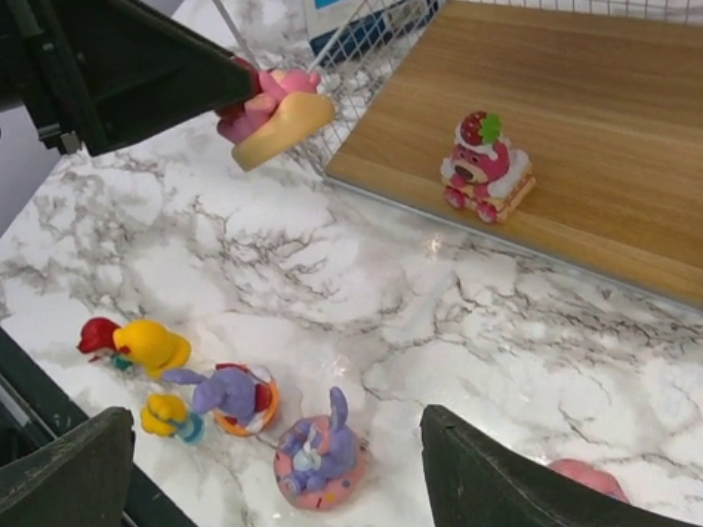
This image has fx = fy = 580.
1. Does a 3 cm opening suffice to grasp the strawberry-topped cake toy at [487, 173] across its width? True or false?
False.
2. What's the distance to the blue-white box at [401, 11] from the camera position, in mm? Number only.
503
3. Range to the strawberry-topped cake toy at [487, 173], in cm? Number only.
36.1
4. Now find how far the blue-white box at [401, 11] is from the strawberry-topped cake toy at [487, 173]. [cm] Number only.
23.4
